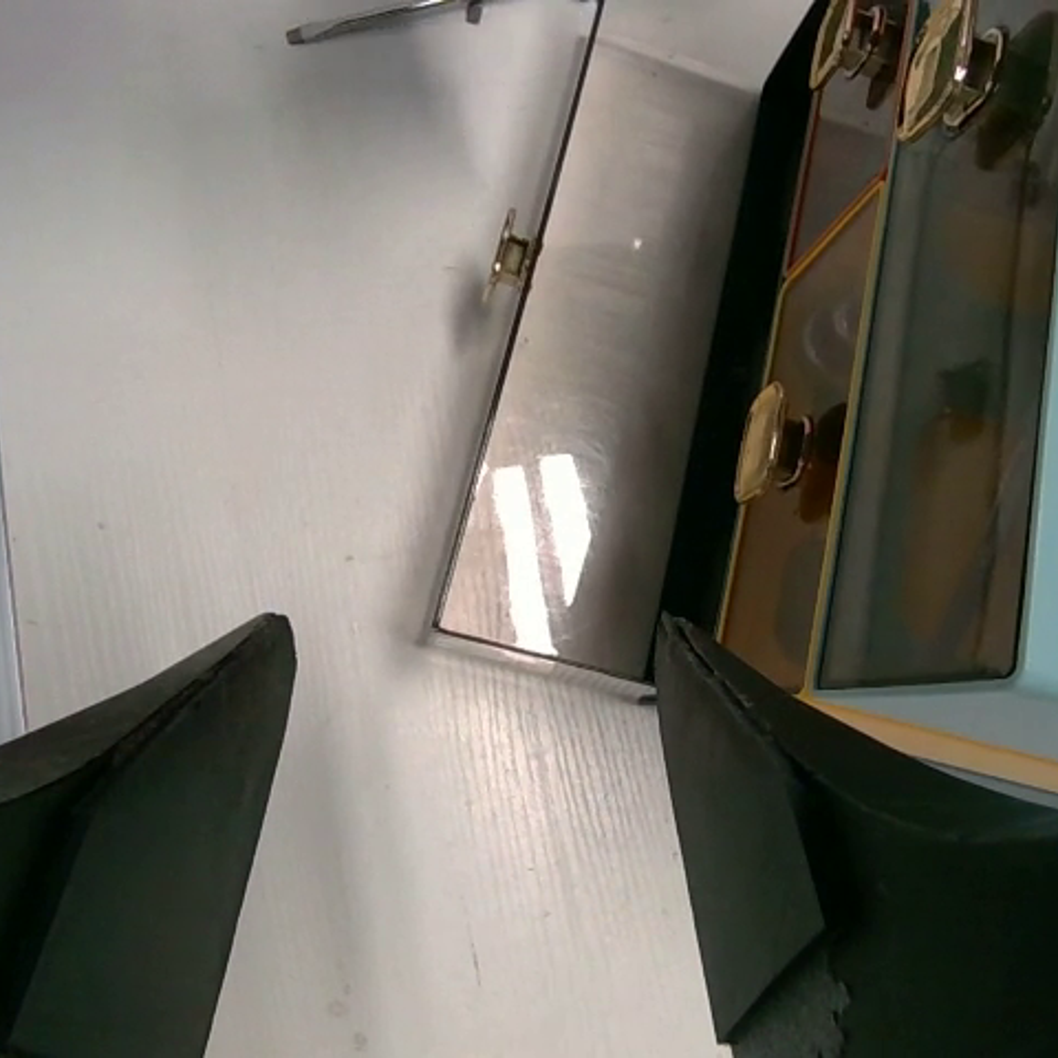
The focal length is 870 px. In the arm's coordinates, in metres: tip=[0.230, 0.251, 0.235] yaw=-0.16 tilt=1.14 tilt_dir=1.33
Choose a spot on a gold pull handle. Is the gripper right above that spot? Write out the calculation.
Gold pull handle: at (953, 76)
Spot straight below the gripper: (401, 707)
Offset right in the image: about 0.119 m
Offset up in the image: about 0.144 m
Image right, in the arm's axes = (cos(yaw), sin(yaw)) = (cos(-0.16), sin(-0.16)) = (0.987, -0.159)
Image up, in the arm's axes = (-sin(yaw), cos(yaw)) = (0.159, 0.987)
Move = offset right * image right + offset up * image up = 0.119 * (0.987, -0.159) + 0.144 * (0.159, 0.987) = (0.140, 0.123) m
Target = tip + move = (0.230, 0.251) + (0.140, 0.123) = (0.370, 0.374) m
Length of the move = sqrt(0.140^2 + 0.123^2) = 0.186 m
Lined up (within 0.02 m)? 0.186 >= 0.02, so no
